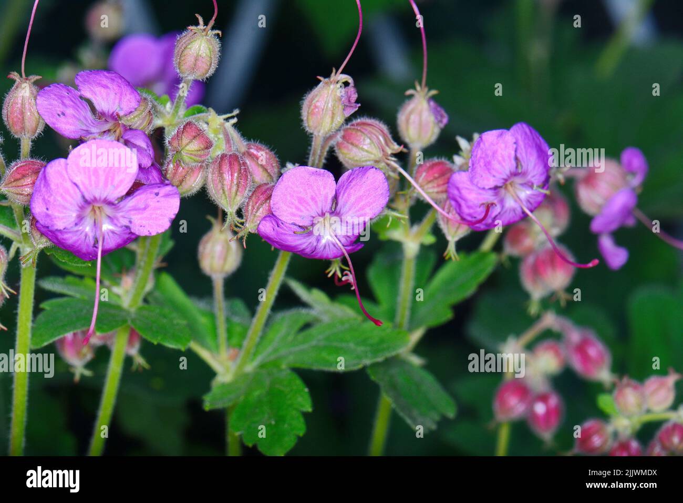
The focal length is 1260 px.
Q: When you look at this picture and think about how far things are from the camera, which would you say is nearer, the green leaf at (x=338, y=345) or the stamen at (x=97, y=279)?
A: The stamen
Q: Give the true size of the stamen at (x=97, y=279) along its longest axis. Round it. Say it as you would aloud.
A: Two centimetres
